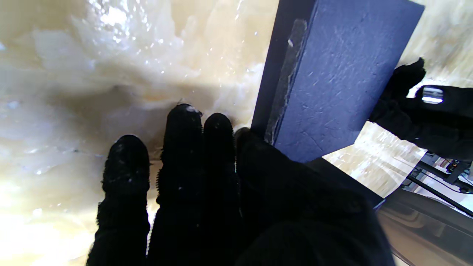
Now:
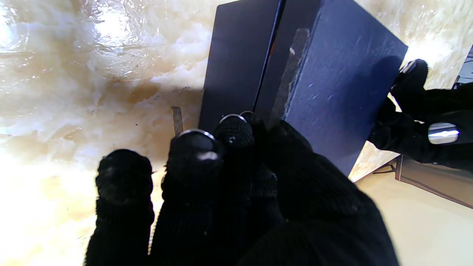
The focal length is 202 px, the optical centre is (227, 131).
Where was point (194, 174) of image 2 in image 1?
on the gripper
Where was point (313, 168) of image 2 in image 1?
on the gripper
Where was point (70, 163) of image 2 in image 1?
out of view
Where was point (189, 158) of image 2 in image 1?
on the gripper
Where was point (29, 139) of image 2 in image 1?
out of view
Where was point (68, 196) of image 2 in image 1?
out of view
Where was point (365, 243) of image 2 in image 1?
on the gripper
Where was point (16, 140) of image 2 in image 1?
out of view
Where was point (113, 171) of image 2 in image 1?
on the gripper
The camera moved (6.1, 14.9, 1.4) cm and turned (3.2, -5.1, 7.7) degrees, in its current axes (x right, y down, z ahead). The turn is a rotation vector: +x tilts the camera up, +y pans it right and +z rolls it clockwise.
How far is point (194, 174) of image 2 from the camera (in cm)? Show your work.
Same point in image 1: it moves with the camera, so can't triangulate
Depth ~ 7.2 cm
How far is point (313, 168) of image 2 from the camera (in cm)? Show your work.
Same point in image 1: it moves with the camera, so can't triangulate
Depth ~ 7.0 cm
